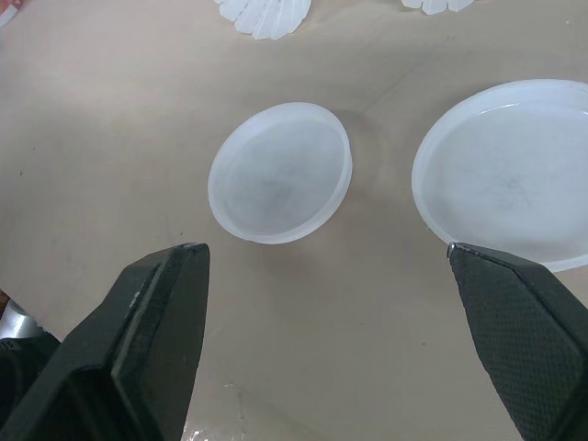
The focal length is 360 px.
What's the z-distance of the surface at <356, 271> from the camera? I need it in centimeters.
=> About 12.6 centimeters.
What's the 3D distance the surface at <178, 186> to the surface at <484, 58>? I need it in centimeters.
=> About 15.4 centimeters.
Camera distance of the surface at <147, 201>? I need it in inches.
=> About 7.7 inches.
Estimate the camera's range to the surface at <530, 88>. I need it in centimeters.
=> About 12.7 centimeters.
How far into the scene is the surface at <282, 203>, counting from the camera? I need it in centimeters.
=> About 15.4 centimeters.
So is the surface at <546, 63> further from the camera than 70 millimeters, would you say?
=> Yes.
